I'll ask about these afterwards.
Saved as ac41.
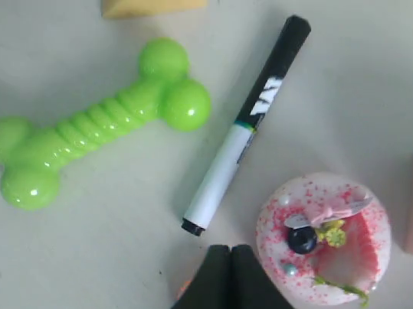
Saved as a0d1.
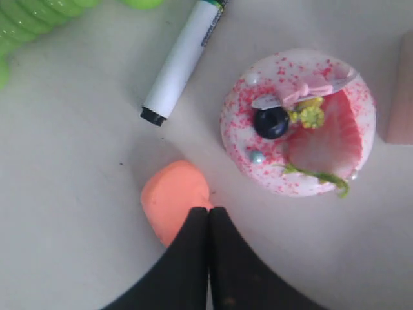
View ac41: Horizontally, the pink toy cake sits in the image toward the right.
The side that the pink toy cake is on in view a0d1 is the right.
